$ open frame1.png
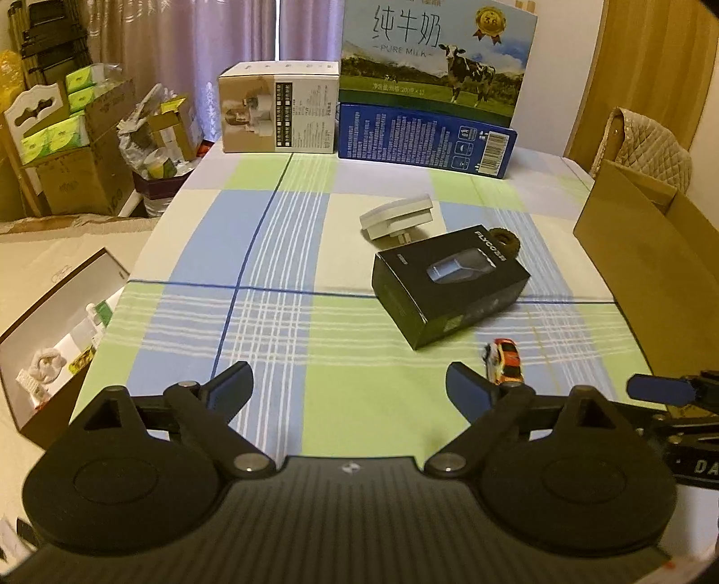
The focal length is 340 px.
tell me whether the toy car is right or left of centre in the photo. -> right
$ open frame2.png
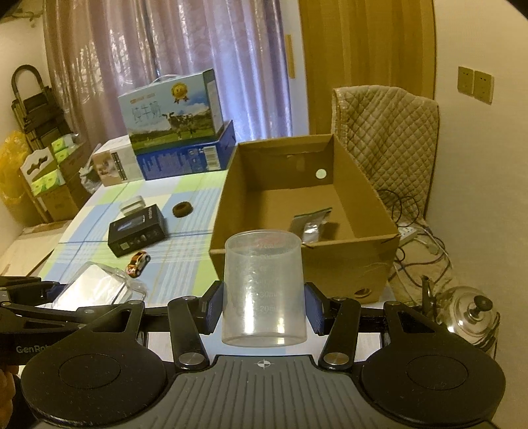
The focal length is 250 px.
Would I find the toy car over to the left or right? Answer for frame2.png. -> left
